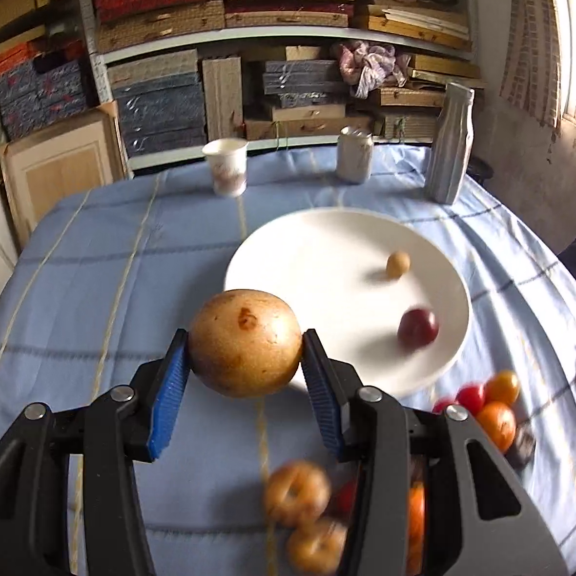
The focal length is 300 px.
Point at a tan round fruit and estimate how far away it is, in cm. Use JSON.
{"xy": [245, 334], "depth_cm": 10.2}
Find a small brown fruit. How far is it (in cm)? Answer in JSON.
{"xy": [397, 266], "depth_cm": 30.3}
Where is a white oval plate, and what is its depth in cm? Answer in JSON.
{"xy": [321, 259], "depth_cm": 34.8}
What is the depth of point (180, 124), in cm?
121.6
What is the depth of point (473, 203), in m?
0.426
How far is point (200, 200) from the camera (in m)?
0.494
